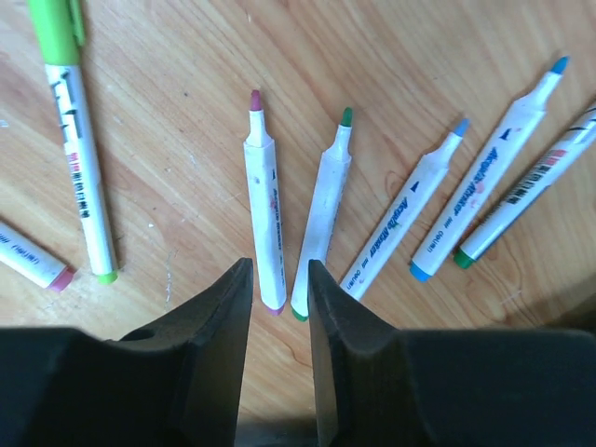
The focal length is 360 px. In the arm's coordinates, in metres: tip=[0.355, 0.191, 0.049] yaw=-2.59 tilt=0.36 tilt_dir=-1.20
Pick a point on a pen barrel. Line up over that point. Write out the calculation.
Pen barrel: at (65, 79)
Spot straight below the gripper: (278, 239)
Gap right in the image ≈ -0.074 m
Gap up in the image ≈ 0.072 m
Image right, in the arm's axes = (cos(yaw), sin(yaw)) = (cos(-2.59), sin(-2.59)) = (-0.852, -0.524)
Image up, in the arm's axes = (-sin(yaw), cos(yaw)) = (0.524, -0.852)
Move = gap right · image right + gap up · image up = -0.074 · (-0.852, -0.524) + 0.072 · (0.524, -0.852) = (0.101, -0.023) m
Target = tip + move = (0.355, 0.191) + (0.101, -0.023) = (0.456, 0.168) m
Length of the move = √(0.101² + (-0.023)²) = 0.104 m
Already lined up (within 0.02 m)? 0.104 ≥ 0.02, so no
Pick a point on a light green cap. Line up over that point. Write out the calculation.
Light green cap: at (57, 19)
Spot straight below the gripper: (278, 239)
Gap right in the image ≈ -0.072 m
Gap up in the image ≈ 0.090 m
Image right, in the arm's axes = (cos(yaw), sin(yaw)) = (cos(-2.59), sin(-2.59)) = (-0.852, -0.524)
Image up, in the arm's axes = (-sin(yaw), cos(yaw)) = (0.524, -0.852)
Move = gap right · image right + gap up · image up = -0.072 · (-0.852, -0.524) + 0.090 · (0.524, -0.852) = (0.109, -0.039) m
Target = tip + move = (0.355, 0.191) + (0.109, -0.039) = (0.464, 0.152) m
Length of the move = √(0.109² + (-0.039)²) = 0.116 m
Already lined up (within 0.02 m)? 0.116 ≥ 0.02, so no
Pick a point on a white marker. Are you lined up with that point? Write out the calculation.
White marker: at (526, 112)
Spot straight below the gripper: (278, 239)
Gap right in the image ≈ 0.100 m
Gap up in the image ≈ 0.058 m
Image right, in the arm's axes = (cos(yaw), sin(yaw)) = (cos(-2.59), sin(-2.59)) = (-0.852, -0.524)
Image up, in the arm's axes = (-sin(yaw), cos(yaw)) = (0.524, -0.852)
Move = gap right · image right + gap up · image up = 0.100 · (-0.852, -0.524) + 0.058 · (0.524, -0.852) = (-0.055, -0.102) m
Target = tip + move = (0.355, 0.191) + (-0.055, -0.102) = (0.300, 0.089) m
Length of the move = √((-0.055)² + (-0.102)²) = 0.116 m
Lined up (within 0.02 m)? 0.116 ≥ 0.02, so no
